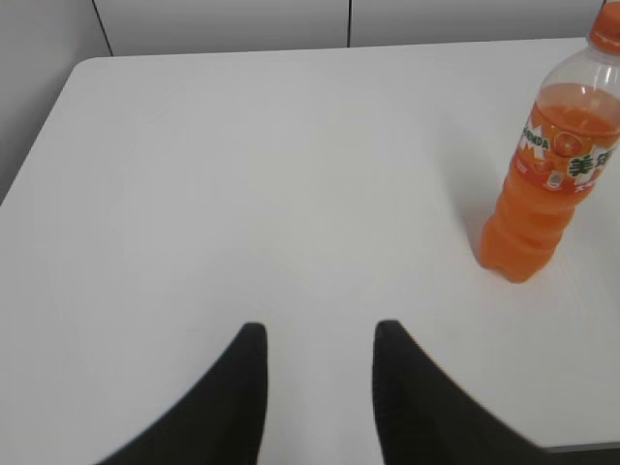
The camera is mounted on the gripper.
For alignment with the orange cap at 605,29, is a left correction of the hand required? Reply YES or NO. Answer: NO.
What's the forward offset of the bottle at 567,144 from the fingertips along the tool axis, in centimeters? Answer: Approximately 21.0 centimeters.
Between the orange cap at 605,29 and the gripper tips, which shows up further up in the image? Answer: The orange cap at 605,29 is further up in the image.
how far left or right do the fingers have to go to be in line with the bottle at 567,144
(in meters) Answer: Maybe 0.163 meters to the right.
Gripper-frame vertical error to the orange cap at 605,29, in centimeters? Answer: Go 7.7 centimeters up.
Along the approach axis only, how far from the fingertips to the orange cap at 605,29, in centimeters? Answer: Approximately 20.1 centimeters.
